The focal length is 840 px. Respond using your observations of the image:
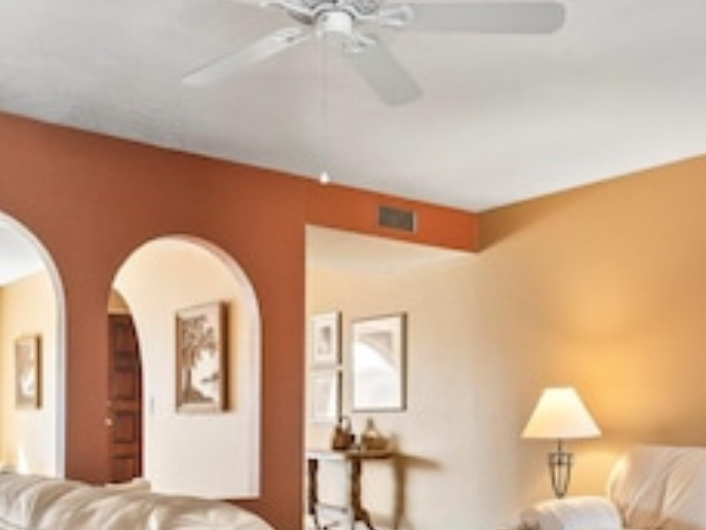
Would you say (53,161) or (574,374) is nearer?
(53,161)

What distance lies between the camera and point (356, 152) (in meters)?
5.01

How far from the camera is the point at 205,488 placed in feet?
19.3

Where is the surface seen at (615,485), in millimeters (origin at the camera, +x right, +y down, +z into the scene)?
(1522, 1297, 4723)

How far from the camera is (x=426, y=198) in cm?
610

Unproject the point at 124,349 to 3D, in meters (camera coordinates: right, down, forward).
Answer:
(-2.30, 0.90, 8.43)

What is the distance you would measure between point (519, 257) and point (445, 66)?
2.51 m

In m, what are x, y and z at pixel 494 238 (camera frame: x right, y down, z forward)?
(1.04, -0.14, 6.31)

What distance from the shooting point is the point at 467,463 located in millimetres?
6187

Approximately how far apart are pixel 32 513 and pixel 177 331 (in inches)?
179

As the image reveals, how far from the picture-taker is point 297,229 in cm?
539

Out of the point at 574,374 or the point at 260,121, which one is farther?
the point at 574,374

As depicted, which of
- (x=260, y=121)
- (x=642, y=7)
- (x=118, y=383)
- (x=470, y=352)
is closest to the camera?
(x=642, y=7)

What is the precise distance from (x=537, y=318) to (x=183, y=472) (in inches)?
113

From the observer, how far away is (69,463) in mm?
4219

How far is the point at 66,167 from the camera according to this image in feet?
14.8

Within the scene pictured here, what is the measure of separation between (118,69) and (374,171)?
6.38 ft

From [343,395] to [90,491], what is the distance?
548 centimetres

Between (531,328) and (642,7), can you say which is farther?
(531,328)

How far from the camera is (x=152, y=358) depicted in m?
6.88

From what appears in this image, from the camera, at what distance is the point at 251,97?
163 inches

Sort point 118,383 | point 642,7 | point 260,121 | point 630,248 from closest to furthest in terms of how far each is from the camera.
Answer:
point 642,7 → point 260,121 → point 630,248 → point 118,383

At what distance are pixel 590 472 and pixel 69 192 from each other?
11.8 ft
